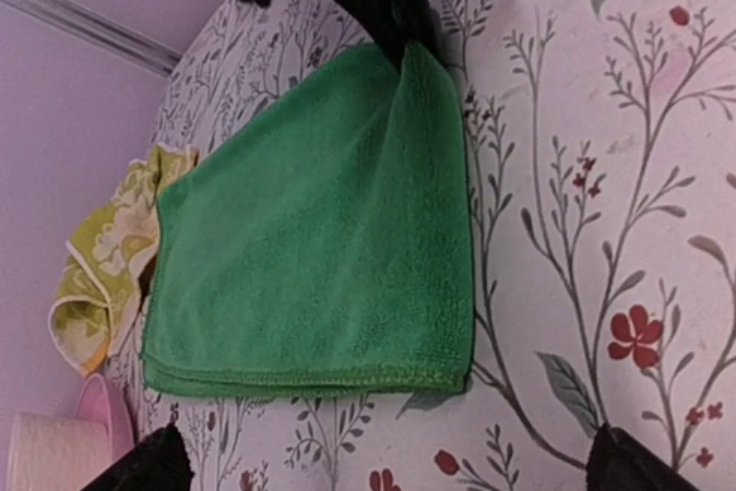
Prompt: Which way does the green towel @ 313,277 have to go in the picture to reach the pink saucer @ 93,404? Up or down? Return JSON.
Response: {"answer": "down"}

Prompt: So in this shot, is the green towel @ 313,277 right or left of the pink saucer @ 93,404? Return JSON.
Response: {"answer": "right"}

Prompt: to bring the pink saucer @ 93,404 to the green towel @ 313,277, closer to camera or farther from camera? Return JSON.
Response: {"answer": "closer"}

